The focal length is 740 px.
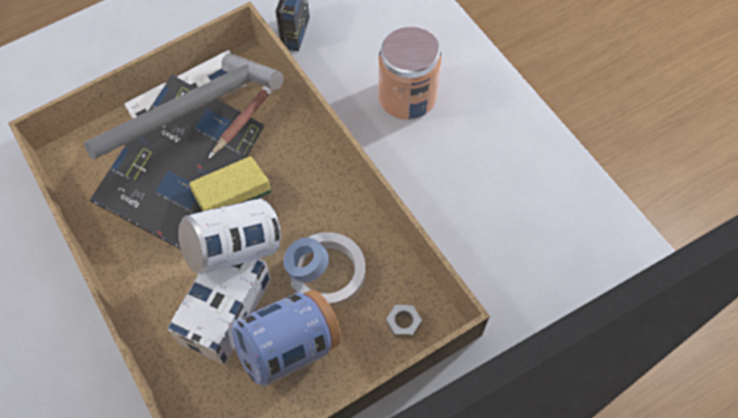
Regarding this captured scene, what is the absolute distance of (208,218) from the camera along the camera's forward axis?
34.53 inches

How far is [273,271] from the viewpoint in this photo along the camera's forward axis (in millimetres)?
995

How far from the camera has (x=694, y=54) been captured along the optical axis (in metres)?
2.205

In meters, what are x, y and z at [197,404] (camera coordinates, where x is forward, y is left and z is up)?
(0.911, 0.216, -0.246)

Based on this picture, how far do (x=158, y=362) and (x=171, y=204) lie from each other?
218mm

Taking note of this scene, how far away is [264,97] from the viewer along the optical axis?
1.090 metres

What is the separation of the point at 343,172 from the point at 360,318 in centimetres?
22.2

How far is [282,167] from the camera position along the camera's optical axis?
1.072 m

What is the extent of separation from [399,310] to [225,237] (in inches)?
9.57

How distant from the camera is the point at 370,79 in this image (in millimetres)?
1148

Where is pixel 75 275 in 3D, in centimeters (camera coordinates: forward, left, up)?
(99.8, 40.8, -9.2)

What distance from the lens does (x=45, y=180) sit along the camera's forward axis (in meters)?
1.020

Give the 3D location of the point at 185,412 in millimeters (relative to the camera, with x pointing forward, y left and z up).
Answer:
(907, 230, -255)

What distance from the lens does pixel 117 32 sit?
1.201 metres

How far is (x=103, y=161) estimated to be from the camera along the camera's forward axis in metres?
1.081

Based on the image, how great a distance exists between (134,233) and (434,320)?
17.09 inches
